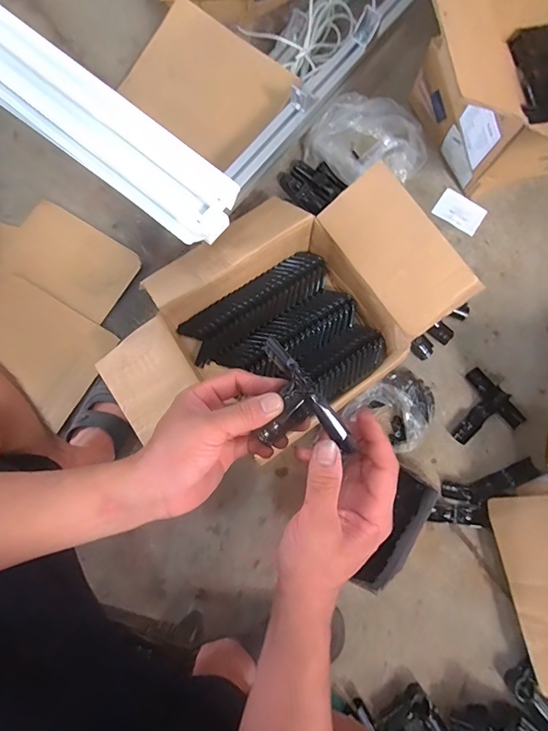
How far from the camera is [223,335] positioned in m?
0.761

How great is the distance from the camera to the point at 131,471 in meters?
0.317

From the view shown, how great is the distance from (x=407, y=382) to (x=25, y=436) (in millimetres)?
607

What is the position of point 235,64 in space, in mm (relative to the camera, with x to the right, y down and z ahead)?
(-81, -632, 869)

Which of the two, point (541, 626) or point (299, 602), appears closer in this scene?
point (299, 602)

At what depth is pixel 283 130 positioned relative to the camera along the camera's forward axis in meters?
0.733

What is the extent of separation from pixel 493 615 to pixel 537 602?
0.279ft

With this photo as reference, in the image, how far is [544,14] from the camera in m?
0.785

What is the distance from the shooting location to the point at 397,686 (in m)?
0.678

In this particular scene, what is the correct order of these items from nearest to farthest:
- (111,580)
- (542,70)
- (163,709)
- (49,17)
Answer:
(163,709) → (111,580) → (542,70) → (49,17)

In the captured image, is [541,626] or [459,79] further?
[541,626]

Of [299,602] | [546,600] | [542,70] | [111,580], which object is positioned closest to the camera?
[299,602]

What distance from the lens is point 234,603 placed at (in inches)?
27.60

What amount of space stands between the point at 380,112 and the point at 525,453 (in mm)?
730

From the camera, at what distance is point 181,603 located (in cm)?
70.9

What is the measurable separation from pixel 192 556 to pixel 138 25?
3.843 ft

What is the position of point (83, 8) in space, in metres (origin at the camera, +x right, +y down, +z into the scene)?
(-0.444, -0.831, 0.962)

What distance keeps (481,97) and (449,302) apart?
284 mm

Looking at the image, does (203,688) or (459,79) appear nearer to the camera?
(203,688)

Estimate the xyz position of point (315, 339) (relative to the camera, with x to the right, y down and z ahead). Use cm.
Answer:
(7.7, -4.8, 76.1)

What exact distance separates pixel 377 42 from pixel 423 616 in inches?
42.15

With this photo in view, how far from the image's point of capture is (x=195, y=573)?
724 mm

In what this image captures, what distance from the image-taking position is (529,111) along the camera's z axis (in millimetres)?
763
